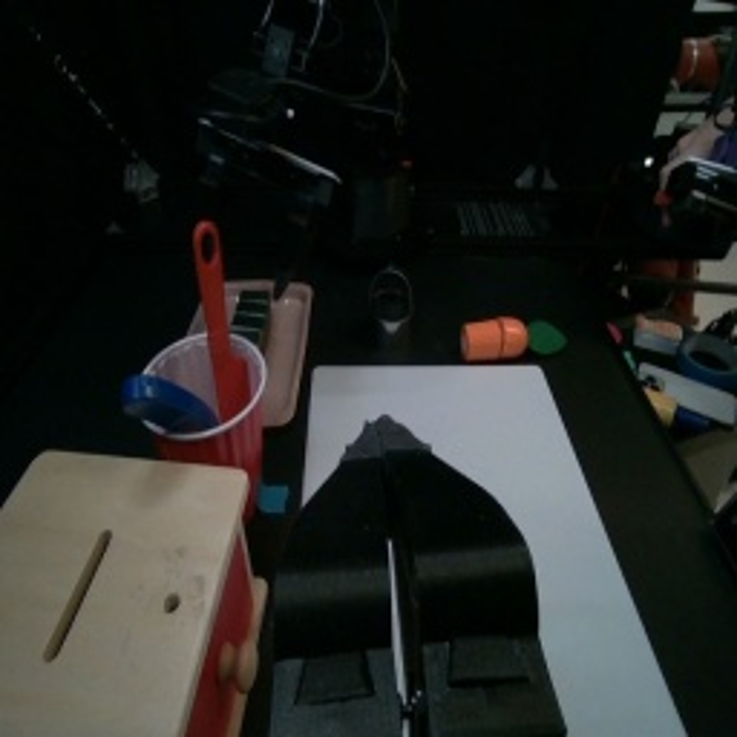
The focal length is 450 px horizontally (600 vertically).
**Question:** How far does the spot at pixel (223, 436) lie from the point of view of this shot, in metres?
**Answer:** 0.317 m

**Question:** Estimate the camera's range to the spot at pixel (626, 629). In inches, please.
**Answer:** 13.9 in

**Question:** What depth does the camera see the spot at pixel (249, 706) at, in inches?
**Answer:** 12.0 in

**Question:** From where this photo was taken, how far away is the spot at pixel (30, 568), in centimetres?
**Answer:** 24.1 cm

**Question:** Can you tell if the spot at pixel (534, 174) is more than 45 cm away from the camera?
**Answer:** Yes

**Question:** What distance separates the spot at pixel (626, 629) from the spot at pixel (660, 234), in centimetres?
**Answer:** 62.8 cm

